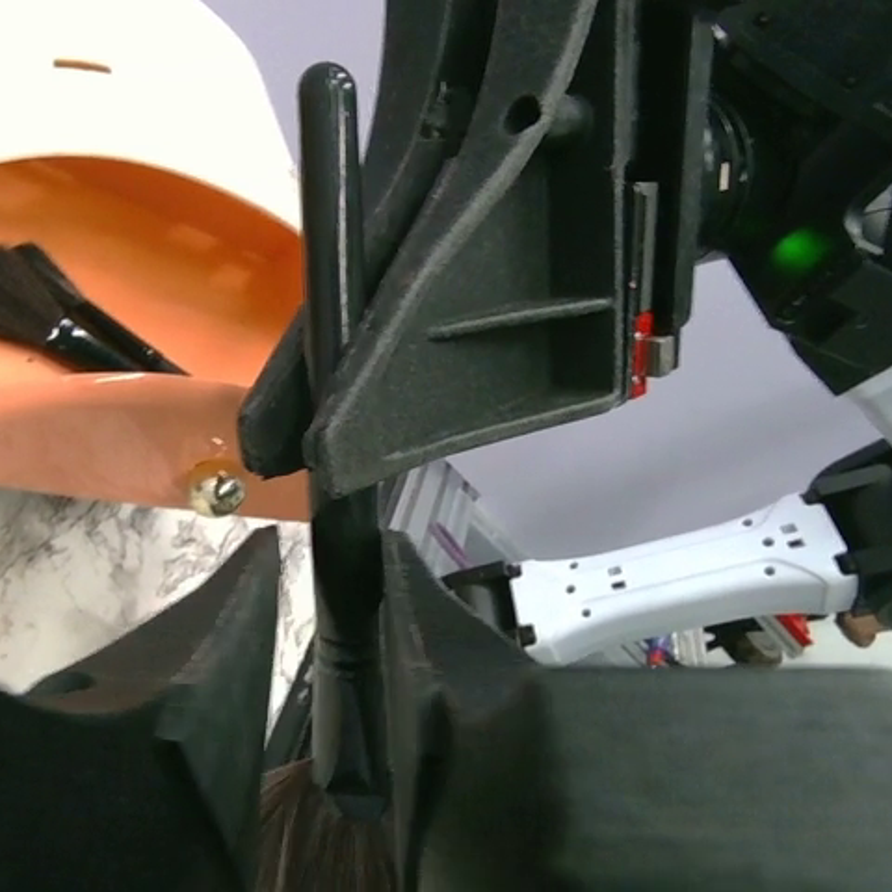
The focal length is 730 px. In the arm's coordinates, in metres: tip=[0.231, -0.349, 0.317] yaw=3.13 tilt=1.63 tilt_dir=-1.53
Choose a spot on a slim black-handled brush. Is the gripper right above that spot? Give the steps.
Slim black-handled brush: pixel (65, 292)
Spot straight below the gripper: (330, 547)
Offset right in the image ~ -0.058 m
Offset up in the image ~ 0.157 m
Image right, in the arm's axes = (cos(yaw), sin(yaw)) = (cos(3.13), sin(3.13)) = (-1.000, 0.012)
Image up, in the arm's axes = (-sin(yaw), cos(yaw)) = (-0.012, -1.000)
Move = offset right * image right + offset up * image up = -0.058 * (-1.000, 0.012) + 0.157 * (-0.012, -1.000) = (0.056, -0.158) m
New position = tip + move = (0.231, -0.349) + (0.056, -0.158) = (0.287, -0.507) m
Length of the move = sqrt(0.056**2 + (-0.158)**2) = 0.168 m
Lined up (within 0.02 m)? 0.168 >= 0.02, so no
